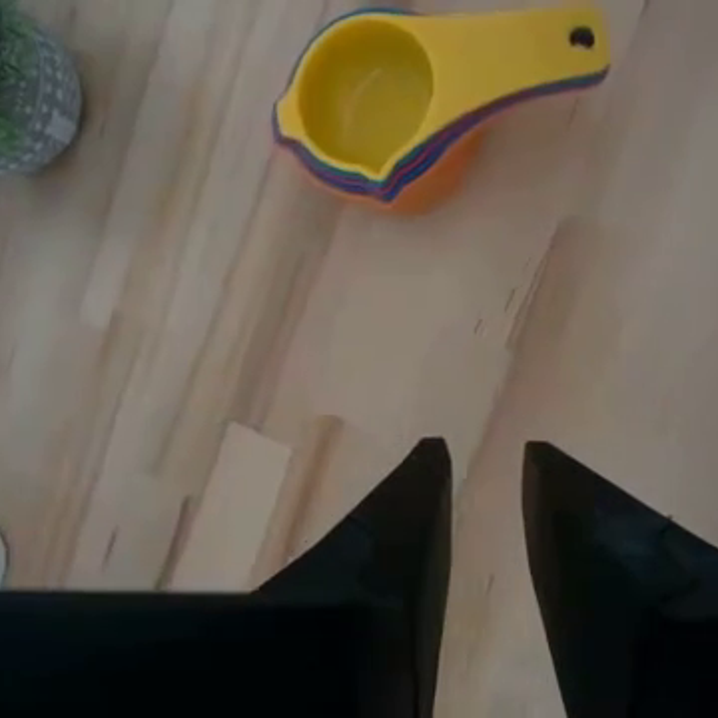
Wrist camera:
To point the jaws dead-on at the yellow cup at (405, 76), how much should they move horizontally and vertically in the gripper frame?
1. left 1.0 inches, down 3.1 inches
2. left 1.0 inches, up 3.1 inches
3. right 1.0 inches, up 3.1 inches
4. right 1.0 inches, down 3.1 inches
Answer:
2.
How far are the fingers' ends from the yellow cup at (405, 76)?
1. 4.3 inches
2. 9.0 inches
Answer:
2.
